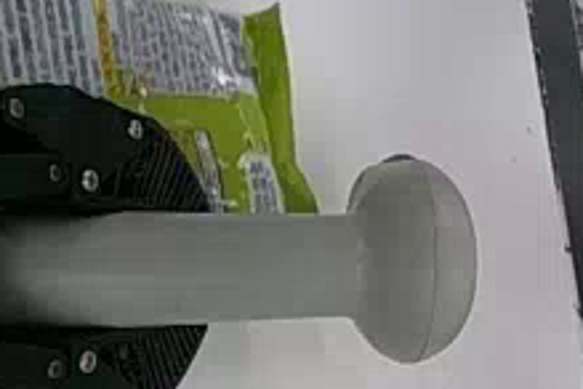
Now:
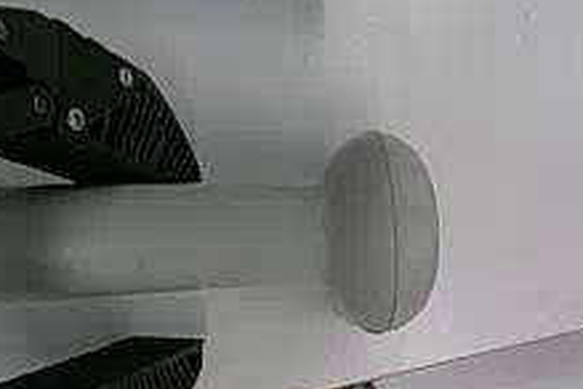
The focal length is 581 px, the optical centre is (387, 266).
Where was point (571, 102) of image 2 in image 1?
[454, 350]
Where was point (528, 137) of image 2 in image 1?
out of view
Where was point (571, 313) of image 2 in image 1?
out of view
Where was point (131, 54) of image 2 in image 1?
out of view
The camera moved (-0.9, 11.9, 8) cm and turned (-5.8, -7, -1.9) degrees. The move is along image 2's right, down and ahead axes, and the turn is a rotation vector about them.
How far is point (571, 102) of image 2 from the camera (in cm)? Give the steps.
In image 1: (454, 350)
Lens distortion: small
Without the rotation = (454, 350) rotated by (5.8, 7, 1.9) degrees = (524, 295)
Disparity in y = 295 - 102 = 193 px
Pixels from centre = 295 - 266 = 29 px
Depth = (focal length * move down - pixels from centre * move ahead) / disparity = (581 * 11.9 - 29 * 8) / 193 = (6913.9 - 232) / 193 = 6681.9 / 193 = 34.6 cm
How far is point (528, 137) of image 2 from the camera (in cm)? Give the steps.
In image 1: out of view, so can't triangulate
Depth: about 31.9 cm
